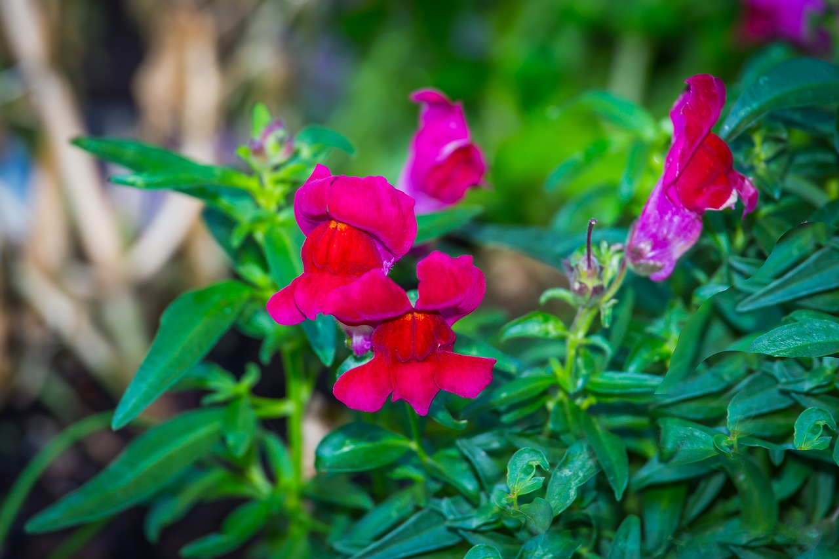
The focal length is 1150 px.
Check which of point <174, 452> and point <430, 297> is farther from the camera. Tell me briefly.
Probably point <174, 452>.

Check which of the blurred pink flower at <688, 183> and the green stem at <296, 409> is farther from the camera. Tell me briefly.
Probably the green stem.

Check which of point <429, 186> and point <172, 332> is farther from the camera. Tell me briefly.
Probably point <429, 186>.

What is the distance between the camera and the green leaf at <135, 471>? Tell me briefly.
Depth: 21.5 centimetres.

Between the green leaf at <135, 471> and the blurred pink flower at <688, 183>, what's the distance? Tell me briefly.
roughly 11.3 centimetres

